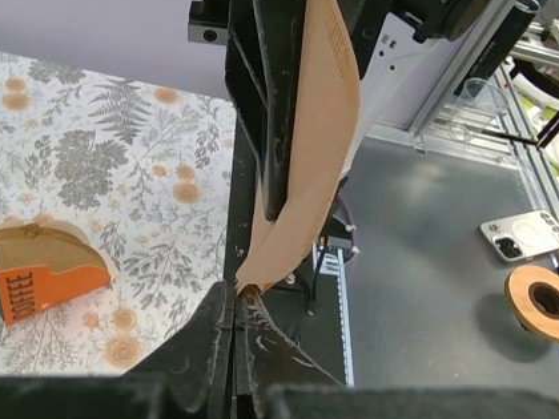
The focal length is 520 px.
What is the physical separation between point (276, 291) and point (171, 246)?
6.03 inches

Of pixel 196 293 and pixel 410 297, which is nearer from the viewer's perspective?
pixel 196 293

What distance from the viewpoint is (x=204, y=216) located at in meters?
0.738

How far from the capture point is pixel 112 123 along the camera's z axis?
804 millimetres

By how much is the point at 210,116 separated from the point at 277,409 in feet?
2.837

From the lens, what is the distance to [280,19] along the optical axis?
16.2 cm

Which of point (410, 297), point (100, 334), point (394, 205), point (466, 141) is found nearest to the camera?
point (100, 334)

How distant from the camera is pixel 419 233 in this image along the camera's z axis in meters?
0.842

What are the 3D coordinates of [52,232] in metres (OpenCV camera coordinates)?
(-0.243, 0.024, 0.536)

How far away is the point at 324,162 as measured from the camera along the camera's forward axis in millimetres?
158

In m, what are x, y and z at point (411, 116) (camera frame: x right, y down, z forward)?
(0.245, -0.173, 0.997)

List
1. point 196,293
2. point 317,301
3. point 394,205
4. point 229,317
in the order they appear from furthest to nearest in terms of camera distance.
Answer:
point 394,205 → point 317,301 → point 196,293 → point 229,317

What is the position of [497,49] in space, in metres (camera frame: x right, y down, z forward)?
(0.393, -0.289, 0.981)

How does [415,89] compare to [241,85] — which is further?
[415,89]

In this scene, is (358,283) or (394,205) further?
(394,205)

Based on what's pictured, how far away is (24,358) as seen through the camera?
540mm

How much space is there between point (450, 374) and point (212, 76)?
2.007ft

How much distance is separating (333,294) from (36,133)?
49.0cm

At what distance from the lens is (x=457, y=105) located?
1.033 metres

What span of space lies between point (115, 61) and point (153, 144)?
20.0 cm

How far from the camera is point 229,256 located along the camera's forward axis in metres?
0.710

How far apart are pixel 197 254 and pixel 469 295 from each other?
16.04 inches

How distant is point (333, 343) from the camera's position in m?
0.664
